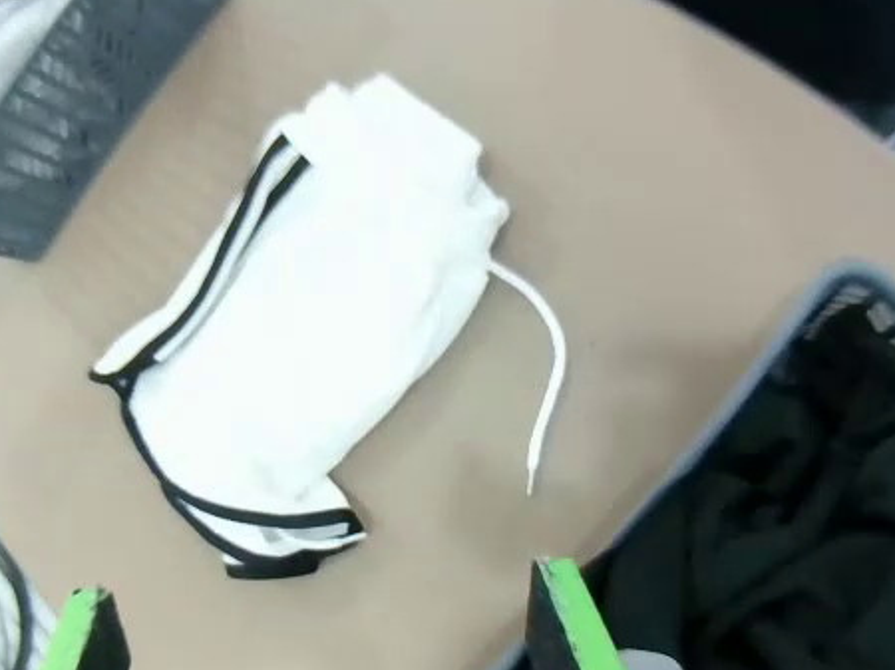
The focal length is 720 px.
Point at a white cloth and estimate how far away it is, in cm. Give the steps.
Position in the image: (339, 279)
Edges: (183, 512), (467, 133)
Apparent span = sqrt((467 - 183)^2 + (512 - 133)^2) = 474 px
True span: about 27.7 cm
Distance from the camera = focal length * true span / apparent span = 720 * 27.7 / 474 = 42.1 cm
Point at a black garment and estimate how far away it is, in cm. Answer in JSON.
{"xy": [792, 569], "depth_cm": 20.5}
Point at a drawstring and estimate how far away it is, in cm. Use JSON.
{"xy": [498, 269], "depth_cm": 39.3}
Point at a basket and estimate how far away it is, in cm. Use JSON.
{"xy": [6, 189], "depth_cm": 45.8}
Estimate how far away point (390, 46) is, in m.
0.437
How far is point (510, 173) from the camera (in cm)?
40.4
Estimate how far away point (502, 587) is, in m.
0.393
